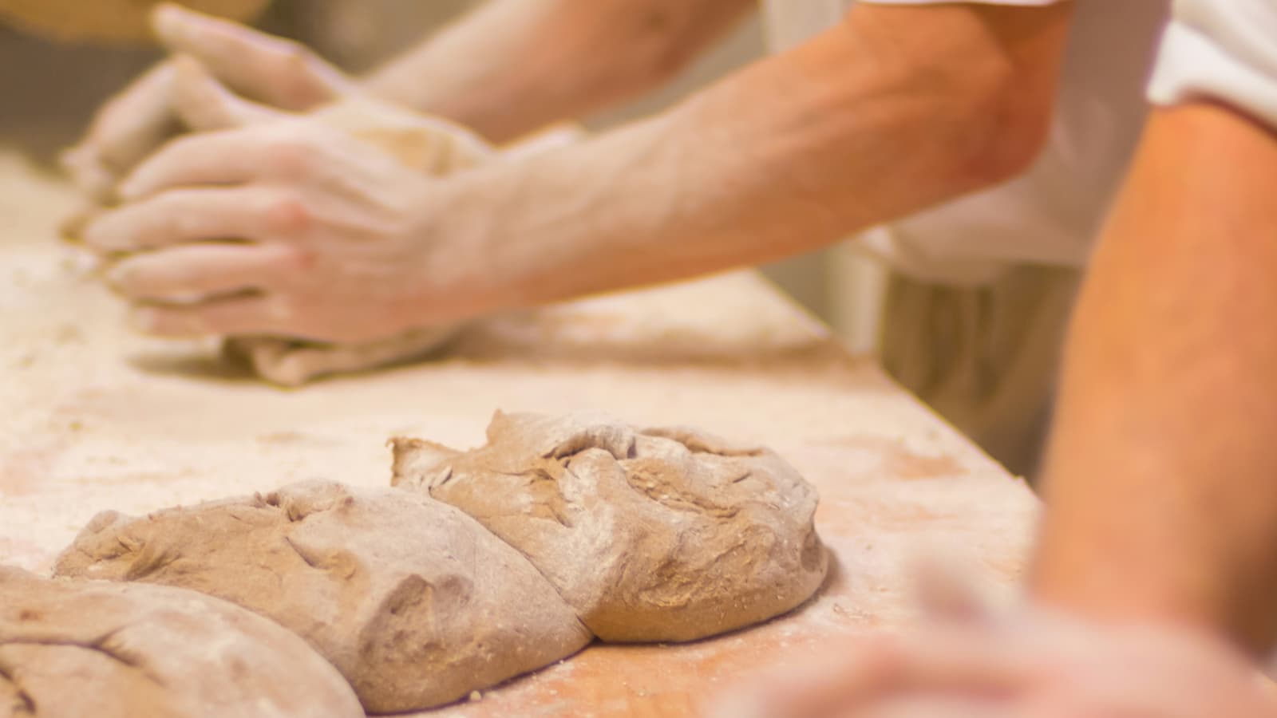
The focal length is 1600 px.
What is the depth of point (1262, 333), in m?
0.51
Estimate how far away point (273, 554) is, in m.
0.60
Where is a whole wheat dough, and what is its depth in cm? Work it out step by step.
Pixel: (354, 584)
Edge pixels: (92, 524), (589, 639)
Apparent size = sqrt((589 - 92)**2 + (639 - 524)**2) = 510 px
True size ~ 19.0 cm
Depth = focal length * true size / apparent size = 1600 * 19.0 / 510 = 59.6 cm
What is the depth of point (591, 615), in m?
0.62
